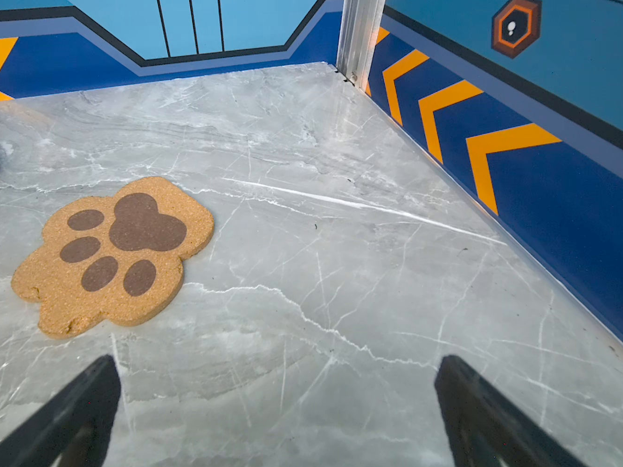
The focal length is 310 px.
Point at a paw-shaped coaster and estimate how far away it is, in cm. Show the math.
Location: (104, 268)
Edge pixels: (57, 338), (163, 179)
Size in pixels = √((163 - 57)² + (338 - 179)²) = 191 px
Actual size ≈ 12.6 cm
Depth = focal length × actual size / size in pixels = 310 × 12.6 / 191 = 20.5 cm
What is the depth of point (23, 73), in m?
0.376
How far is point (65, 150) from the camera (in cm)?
30.0
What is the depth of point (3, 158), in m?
0.288
